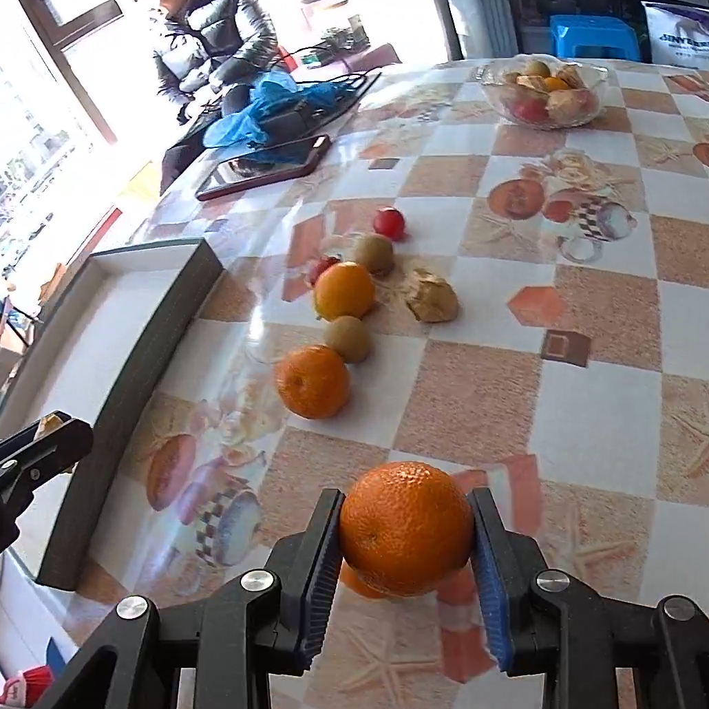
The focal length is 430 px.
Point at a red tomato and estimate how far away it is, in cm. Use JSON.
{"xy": [388, 224], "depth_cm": 27.0}
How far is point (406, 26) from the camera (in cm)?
104.5
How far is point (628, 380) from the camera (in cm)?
19.1
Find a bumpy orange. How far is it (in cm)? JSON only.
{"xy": [342, 288], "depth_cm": 23.3}
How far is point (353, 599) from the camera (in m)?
0.173
